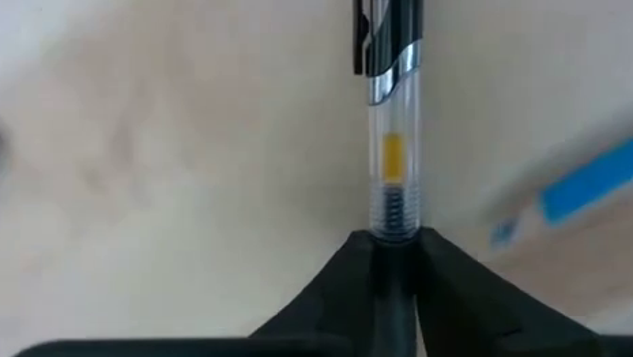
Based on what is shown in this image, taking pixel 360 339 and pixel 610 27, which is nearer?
pixel 360 339

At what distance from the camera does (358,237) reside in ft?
0.33

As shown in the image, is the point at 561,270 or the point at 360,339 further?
the point at 561,270

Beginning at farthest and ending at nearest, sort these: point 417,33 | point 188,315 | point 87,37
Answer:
point 188,315 > point 87,37 > point 417,33

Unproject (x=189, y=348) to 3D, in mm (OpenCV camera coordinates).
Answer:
(-10, 14, 36)

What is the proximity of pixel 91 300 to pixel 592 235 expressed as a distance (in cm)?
14.0

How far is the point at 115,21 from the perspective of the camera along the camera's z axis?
4.26 inches

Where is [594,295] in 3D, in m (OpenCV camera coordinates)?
(0.074, 0.031, 0.112)

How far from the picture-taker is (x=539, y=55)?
97 mm

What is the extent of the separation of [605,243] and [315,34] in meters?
0.09

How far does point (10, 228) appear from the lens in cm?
13.0

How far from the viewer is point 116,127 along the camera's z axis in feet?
0.38

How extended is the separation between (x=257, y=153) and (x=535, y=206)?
0.07 m

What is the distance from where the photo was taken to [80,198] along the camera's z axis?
0.12 metres

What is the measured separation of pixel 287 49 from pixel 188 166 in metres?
0.04

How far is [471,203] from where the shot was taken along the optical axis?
10.9 centimetres

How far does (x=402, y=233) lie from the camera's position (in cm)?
9.7
